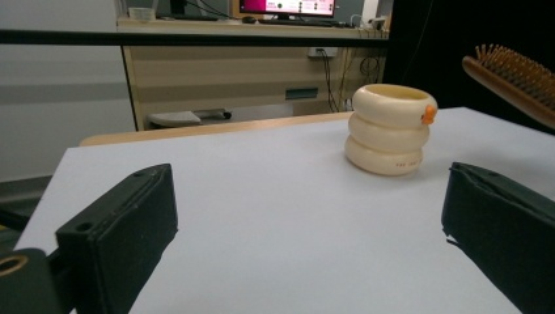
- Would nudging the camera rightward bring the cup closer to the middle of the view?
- yes
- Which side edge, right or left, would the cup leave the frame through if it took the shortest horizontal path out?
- right
